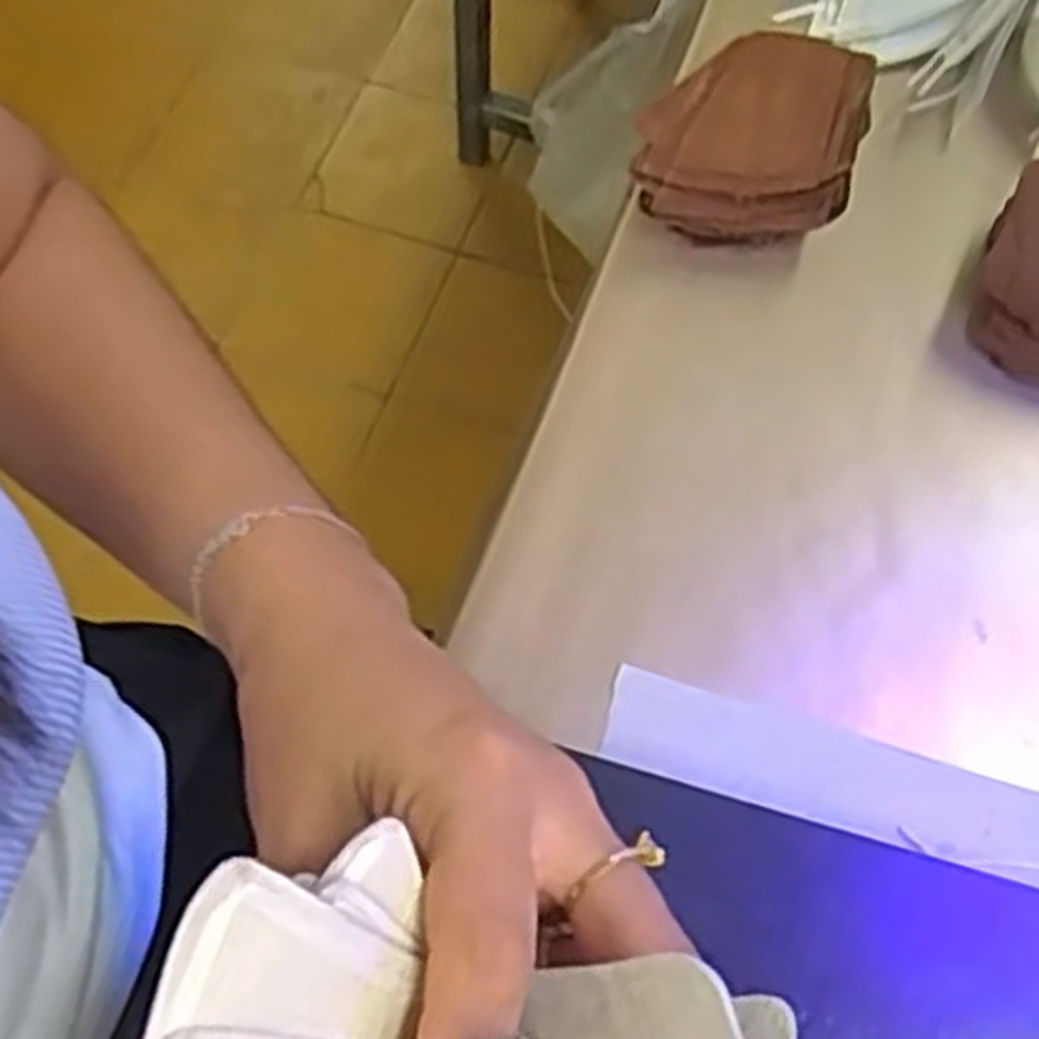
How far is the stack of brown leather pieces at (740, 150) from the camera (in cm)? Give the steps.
Endpoints: (640, 126), (869, 126)
True size ≈ 9.2 cm
Apparent size = 869 - 640 = 229 px
Focal length ≈ 1250 px
Distance = focal length × true size / apparent size = 1250 × 9.2 / 229 = 50.2 cm
